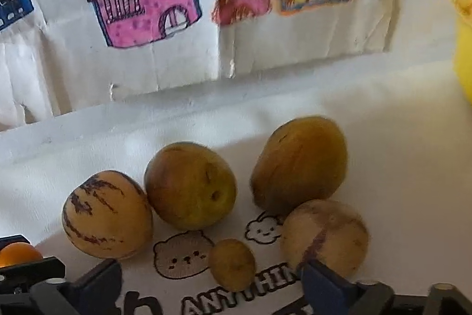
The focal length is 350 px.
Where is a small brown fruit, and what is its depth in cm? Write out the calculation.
Location: (232, 264)
Opposite edges: (220, 240), (245, 290)
Span in pixels = sqrt((245 - 220)**2 + (290 - 240)**2) = 56 px
Real span ~ 3.1 cm
Depth = focal length * real span / span in pixels = 350 * 3.1 / 56 = 19.4 cm
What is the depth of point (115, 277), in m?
0.124
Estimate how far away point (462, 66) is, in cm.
27.0
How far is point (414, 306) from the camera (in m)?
0.075
